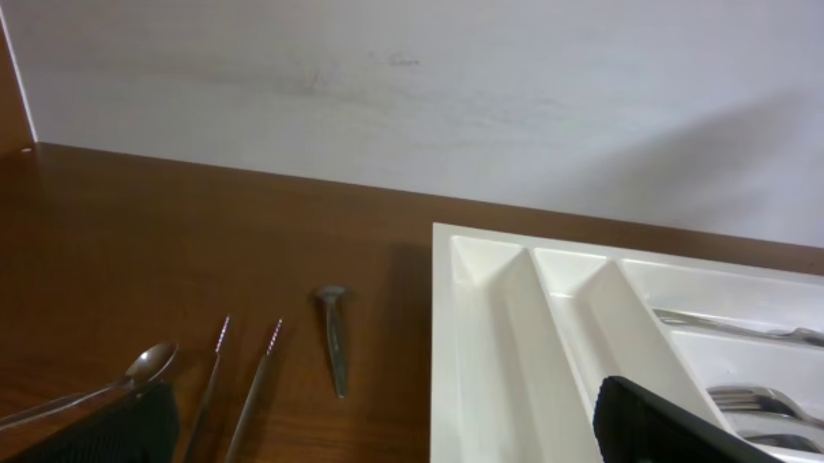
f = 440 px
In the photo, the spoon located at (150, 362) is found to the left of the gripper.
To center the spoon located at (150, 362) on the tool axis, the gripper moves 16.6 centimetres left and 13.5 centimetres down.
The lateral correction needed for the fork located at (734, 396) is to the right.
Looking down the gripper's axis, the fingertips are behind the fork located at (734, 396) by 18.0 centimetres.
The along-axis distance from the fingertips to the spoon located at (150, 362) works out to 16.8 centimetres.
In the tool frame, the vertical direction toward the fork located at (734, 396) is down.
